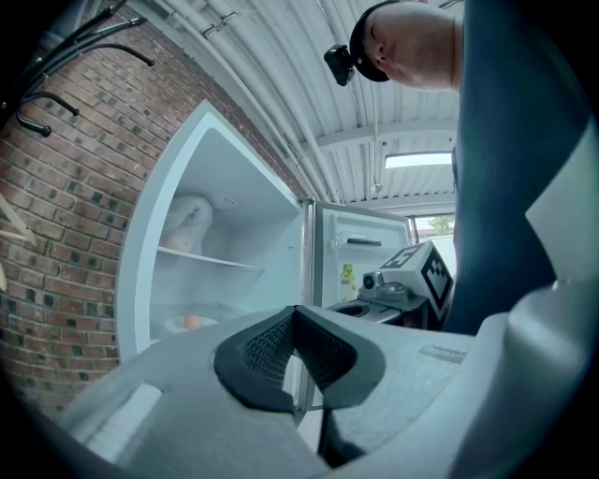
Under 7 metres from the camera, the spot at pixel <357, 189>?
Yes.
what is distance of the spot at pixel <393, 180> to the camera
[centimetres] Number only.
230
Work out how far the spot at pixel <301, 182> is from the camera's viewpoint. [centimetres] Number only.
212
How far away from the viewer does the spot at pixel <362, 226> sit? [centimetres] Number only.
52
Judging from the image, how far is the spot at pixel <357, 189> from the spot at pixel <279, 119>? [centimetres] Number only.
215
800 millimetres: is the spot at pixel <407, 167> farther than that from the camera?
Yes.
